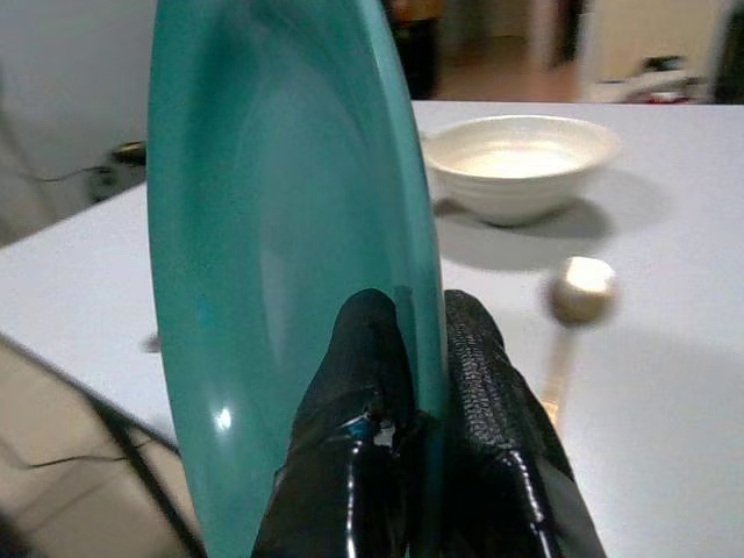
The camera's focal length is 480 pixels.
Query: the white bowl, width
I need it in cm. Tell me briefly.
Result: 11.8cm
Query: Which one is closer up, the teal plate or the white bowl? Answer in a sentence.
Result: The teal plate is in front.
